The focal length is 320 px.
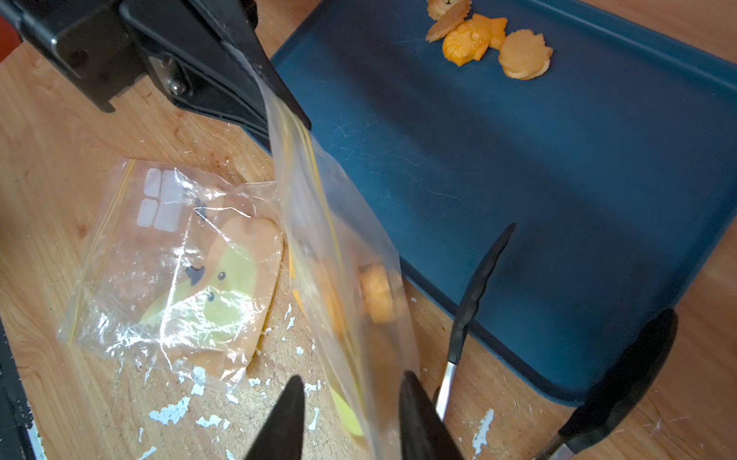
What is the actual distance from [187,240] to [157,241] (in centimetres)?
3.4

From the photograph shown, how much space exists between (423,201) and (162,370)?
26.5 cm

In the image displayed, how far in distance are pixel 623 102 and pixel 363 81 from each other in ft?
0.72

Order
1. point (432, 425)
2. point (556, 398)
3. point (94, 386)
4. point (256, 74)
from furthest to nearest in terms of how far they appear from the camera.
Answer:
point (94, 386) → point (556, 398) → point (256, 74) → point (432, 425)

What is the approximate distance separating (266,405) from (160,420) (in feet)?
0.31

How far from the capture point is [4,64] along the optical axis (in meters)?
0.42

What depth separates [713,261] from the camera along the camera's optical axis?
22.9cm

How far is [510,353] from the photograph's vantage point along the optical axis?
232 millimetres

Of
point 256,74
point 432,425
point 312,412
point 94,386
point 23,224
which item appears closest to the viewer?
point 432,425

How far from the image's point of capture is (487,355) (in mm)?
238

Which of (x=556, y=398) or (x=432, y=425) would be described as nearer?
(x=432, y=425)

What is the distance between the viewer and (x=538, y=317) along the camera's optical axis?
23.5 cm

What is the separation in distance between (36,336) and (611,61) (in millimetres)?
587

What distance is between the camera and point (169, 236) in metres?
0.30

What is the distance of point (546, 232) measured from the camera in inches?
9.70

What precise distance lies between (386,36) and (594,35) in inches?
7.32

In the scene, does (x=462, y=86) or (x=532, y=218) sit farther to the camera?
(x=462, y=86)

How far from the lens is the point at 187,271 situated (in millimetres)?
292

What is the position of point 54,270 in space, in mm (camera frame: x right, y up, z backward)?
(-334, -40, -319)

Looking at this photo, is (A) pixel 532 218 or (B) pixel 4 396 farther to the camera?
(B) pixel 4 396

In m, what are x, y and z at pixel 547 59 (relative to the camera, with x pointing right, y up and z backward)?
(0.148, 0.133, -0.262)

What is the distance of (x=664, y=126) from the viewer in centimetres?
25.1

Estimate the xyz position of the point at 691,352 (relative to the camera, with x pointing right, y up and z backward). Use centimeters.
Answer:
(20.9, -7.4, -22.0)
